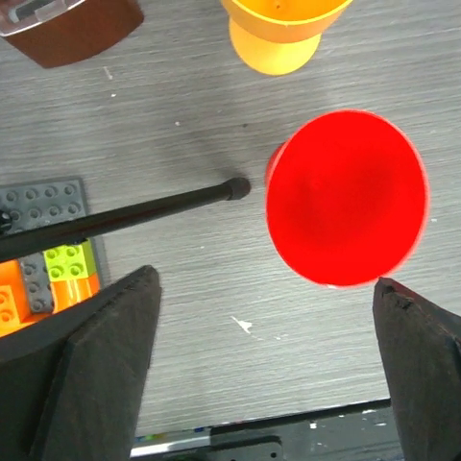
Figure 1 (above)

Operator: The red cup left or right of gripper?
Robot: right
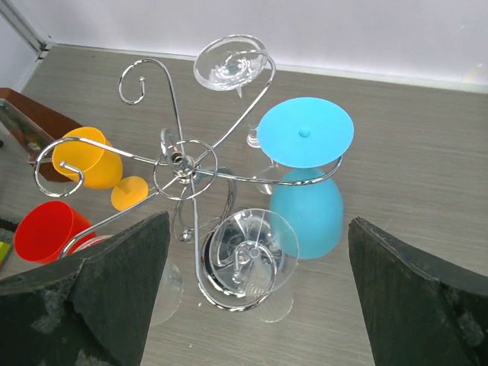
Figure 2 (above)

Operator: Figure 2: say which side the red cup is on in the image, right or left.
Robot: left
